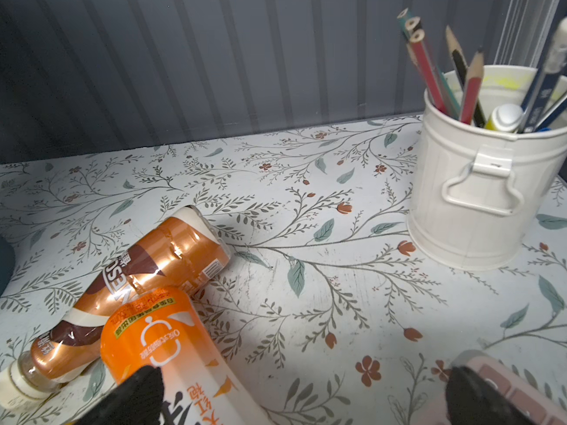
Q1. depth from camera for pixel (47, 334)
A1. ~0.213 meters

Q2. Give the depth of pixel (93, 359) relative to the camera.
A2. ~0.222 meters

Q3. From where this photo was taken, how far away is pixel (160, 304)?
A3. ~0.187 meters

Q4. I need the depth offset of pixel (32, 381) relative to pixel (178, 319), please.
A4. ~0.027 meters

